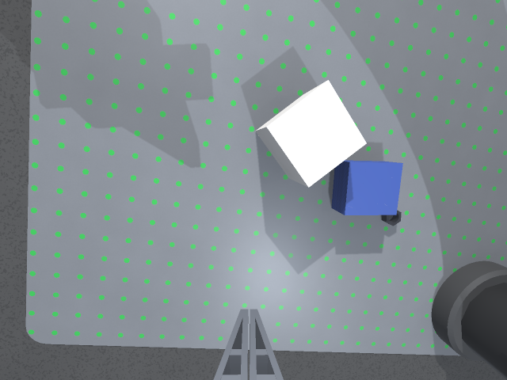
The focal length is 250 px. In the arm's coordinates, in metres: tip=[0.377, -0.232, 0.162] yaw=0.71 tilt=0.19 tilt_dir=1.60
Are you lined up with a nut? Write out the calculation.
Nut: at (394, 218)
Where the gripper would land: (233, 237)
Error right in the picture ≈ 0.132 m
Error up in the picture ≈ 0.011 m
Picture right, in the arm's axes = (cos(yaw), sin(yaw)) = (cos(0.71), sin(0.71)) = (0.758, 0.652)
Picture up, in the arm's axes = (-sin(yaw), cos(yaw)) = (-0.652, 0.758)
Move = error right * picture right + error up * picture up = 0.132 * (0.758, 0.652) + 0.011 * (-0.652, 0.758) = (0.093, 0.094) m
Goal = tip + move = (0.377, -0.232) + (0.093, 0.094) = (0.470, -0.138) m
Length of the move = sqrt(0.093^2 + 0.094^2) = 0.132 m
Lined up (within 0.02 m)? 0.132 >= 0.02, so no
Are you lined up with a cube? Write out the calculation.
Cube: at (312, 135)
Where the gripper would land: (233, 237)
Error right in the picture ≈ 0.043 m
Error up in the picture ≈ 0.076 m
Picture right, in the arm's axes = (cos(yaw), sin(yaw)) = (cos(0.71), sin(0.71)) = (0.758, 0.652)
Picture up, in the arm's axes = (-sin(yaw), cos(yaw)) = (-0.652, 0.758)
Move = error right * picture right + error up * picture up = 0.043 * (0.758, 0.652) + 0.076 * (-0.652, 0.758) = (-0.017, 0.086) m
Goal = tip + move = (0.377, -0.232) + (-0.017, 0.086) = (0.360, -0.146) m
Length of the move = sqrt((-0.017)^2 + 0.086^2) = 0.088 m
Lined up (within 0.02 m)? 0.088 >= 0.02, so no
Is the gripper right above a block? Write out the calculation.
Block: at (367, 188)
Where the gripper would land: (233, 237)
Error right in the picture ≈ 0.094 m
Error up in the picture ≈ 0.042 m
Picture right, in the arm's axes = (cos(yaw), sin(yaw)) = (cos(0.71), sin(0.71)) = (0.758, 0.652)
Picture up, in the arm's axes = (-sin(yaw), cos(yaw)) = (-0.652, 0.758)
Move = error right * picture right + error up * picture up = 0.094 * (0.758, 0.652) + 0.042 * (-0.652, 0.758) = (0.044, 0.093) m
Goal = tip + move = (0.377, -0.232) + (0.044, 0.093) = (0.421, -0.139) m
Length of the move = sqrt(0.044^2 + 0.093^2) = 0.103 m
Lined up (within 0.02 m)? 0.103 >= 0.02, so no
